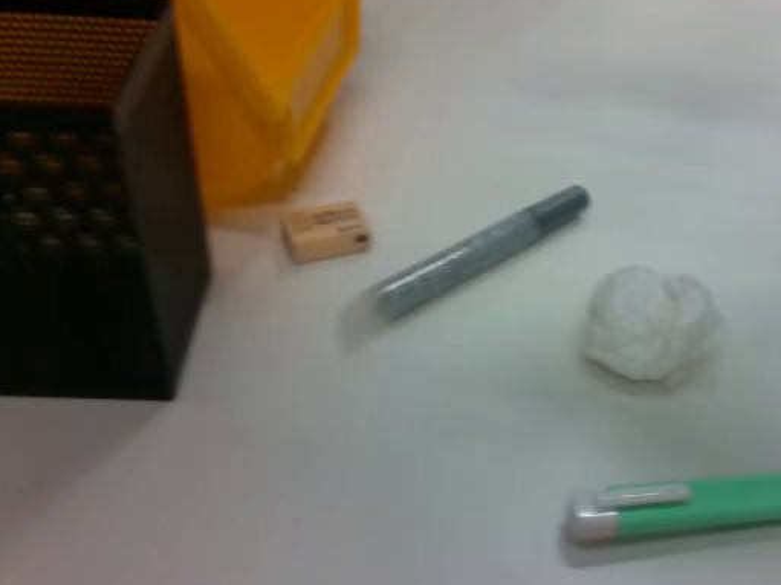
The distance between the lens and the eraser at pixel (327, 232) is 36.6 centimetres.
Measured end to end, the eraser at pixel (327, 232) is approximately 3.3 centimetres.
